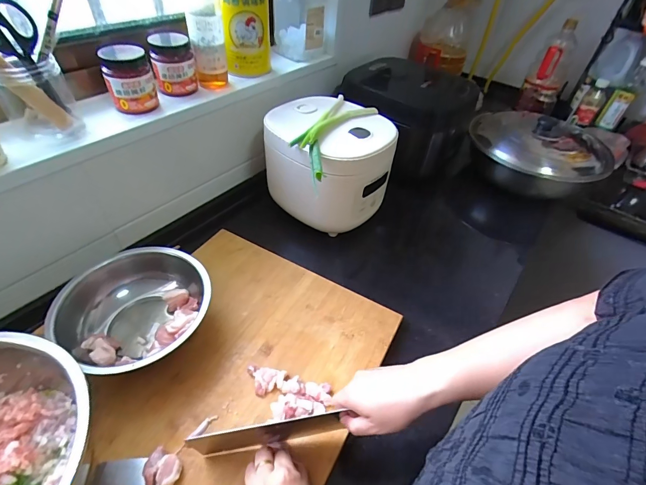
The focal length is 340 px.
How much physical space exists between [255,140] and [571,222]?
2.629 ft

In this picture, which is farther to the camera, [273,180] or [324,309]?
[273,180]

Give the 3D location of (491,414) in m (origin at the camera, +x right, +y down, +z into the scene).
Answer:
(0.105, 0.108, 0.215)

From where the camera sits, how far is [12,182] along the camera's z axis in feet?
1.45

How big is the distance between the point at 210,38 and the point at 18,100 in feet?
0.98

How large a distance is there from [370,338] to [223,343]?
0.724 feet

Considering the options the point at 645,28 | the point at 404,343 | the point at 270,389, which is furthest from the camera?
the point at 645,28

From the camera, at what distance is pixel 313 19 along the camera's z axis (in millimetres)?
757

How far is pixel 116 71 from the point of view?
0.52 metres

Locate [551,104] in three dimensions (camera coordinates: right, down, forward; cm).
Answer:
(66.4, -40.0, 99.9)

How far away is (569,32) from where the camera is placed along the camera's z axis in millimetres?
1018

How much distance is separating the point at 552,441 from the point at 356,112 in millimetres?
594

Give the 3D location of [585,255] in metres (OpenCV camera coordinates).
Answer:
(0.684, 0.035, 0.897)

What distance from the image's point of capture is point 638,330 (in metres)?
0.18

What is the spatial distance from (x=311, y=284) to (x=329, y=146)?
0.23 m

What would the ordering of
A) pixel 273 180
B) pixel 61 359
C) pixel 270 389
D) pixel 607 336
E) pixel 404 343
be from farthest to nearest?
pixel 273 180 > pixel 404 343 > pixel 270 389 > pixel 61 359 > pixel 607 336

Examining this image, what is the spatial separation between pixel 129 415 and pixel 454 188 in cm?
84.3

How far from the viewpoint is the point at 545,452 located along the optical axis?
0.538 feet

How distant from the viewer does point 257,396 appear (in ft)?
1.50

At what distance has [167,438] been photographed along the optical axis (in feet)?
1.37

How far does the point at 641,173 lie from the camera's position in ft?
2.95

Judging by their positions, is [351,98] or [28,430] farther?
[351,98]

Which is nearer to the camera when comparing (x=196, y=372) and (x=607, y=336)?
(x=607, y=336)
